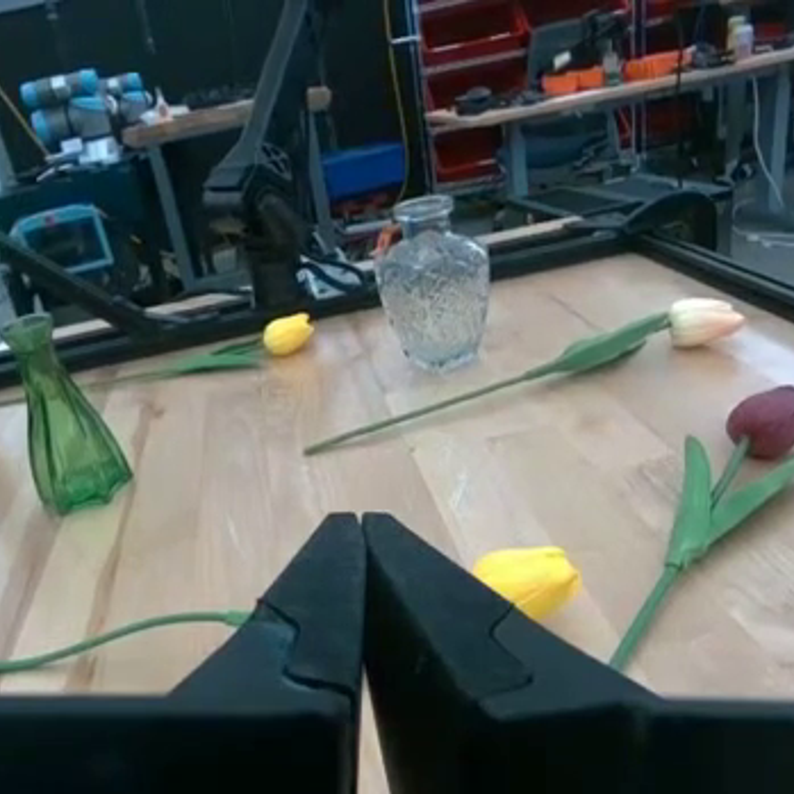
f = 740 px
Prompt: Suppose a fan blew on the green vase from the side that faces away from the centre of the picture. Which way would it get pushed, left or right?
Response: right

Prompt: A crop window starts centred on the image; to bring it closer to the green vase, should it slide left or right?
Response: left

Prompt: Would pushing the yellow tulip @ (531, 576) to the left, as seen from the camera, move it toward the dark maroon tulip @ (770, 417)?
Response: no

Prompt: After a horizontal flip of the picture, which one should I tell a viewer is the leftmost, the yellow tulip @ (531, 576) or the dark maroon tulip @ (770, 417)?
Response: the dark maroon tulip

